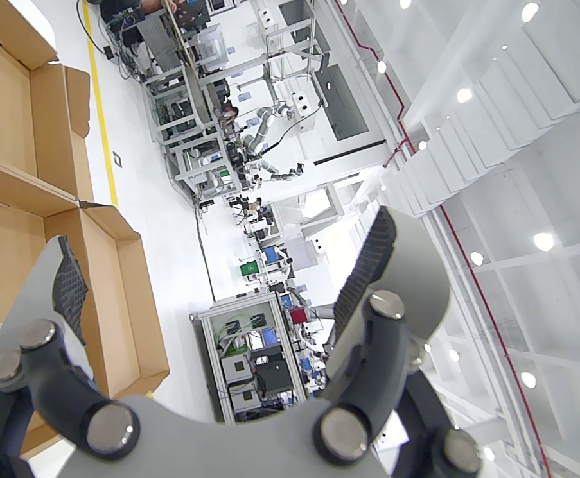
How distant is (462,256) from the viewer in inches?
214.55

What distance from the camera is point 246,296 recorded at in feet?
10.429

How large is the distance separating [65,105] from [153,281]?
6.802 feet

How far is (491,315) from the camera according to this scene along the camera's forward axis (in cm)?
545.2

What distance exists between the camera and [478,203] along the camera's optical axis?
472.8 centimetres

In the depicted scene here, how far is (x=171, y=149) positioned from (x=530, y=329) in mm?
5461

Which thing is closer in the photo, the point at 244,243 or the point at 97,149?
the point at 97,149

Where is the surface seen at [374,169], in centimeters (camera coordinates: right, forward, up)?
(162.3, 638.9, 138.0)

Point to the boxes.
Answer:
(29, 164)

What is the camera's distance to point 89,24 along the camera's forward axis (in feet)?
7.896

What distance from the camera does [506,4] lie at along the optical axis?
3055 millimetres

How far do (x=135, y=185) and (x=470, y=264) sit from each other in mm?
5233

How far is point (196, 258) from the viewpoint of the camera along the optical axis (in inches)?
146.86

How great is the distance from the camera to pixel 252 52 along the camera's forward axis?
537.7 centimetres

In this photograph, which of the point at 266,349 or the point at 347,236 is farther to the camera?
the point at 347,236

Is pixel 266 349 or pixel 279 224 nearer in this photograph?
pixel 266 349

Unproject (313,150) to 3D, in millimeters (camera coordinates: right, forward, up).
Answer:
(403, 5963, 1695)

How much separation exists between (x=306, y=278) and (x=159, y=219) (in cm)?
389.4
